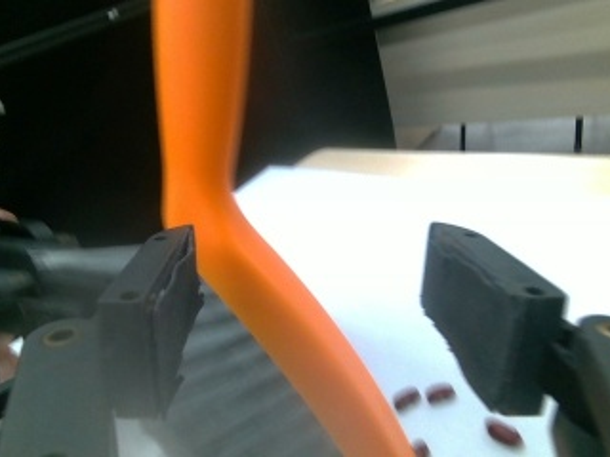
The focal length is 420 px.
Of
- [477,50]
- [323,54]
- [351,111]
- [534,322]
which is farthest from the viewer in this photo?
[477,50]

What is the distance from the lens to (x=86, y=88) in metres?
0.960

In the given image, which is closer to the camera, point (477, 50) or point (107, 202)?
point (107, 202)

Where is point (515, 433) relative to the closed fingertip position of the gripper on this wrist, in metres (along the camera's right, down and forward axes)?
(0.101, 0.093, 0.095)

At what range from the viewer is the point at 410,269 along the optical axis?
1.110 feet

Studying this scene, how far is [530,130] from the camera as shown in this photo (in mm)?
1859

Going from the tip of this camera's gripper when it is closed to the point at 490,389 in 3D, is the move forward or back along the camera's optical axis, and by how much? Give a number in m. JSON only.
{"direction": "back", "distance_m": 0.034}

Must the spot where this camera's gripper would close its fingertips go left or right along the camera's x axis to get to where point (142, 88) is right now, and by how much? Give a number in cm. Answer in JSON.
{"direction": "left", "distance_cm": 41.8}

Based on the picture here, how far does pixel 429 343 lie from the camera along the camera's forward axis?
0.271 metres

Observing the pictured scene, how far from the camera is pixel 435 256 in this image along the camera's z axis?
9.6 centimetres

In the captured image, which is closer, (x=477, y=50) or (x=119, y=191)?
(x=119, y=191)

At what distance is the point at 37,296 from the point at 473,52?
153.3cm

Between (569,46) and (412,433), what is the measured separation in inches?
53.45

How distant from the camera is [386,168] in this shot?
21.48 inches

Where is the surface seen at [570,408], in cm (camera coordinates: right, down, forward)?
(4.1, 2.8, 6.8)

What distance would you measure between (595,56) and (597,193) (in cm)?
108.1

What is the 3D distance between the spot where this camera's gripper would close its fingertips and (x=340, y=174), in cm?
43.4

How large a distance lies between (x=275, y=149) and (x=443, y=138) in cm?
113.6

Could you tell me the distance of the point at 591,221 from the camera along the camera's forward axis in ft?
1.039

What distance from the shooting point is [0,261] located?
0.162m

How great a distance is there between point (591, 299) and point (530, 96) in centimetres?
129.1

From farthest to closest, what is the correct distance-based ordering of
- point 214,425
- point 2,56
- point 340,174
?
point 2,56 > point 340,174 > point 214,425

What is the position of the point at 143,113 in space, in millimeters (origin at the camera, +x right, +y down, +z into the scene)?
(-418, -299, 1042)

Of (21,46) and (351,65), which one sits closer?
(21,46)

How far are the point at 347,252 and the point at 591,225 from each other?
0.606ft

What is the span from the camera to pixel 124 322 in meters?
0.062

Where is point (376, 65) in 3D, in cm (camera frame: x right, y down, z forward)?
(21.6, -49.9, 128.4)
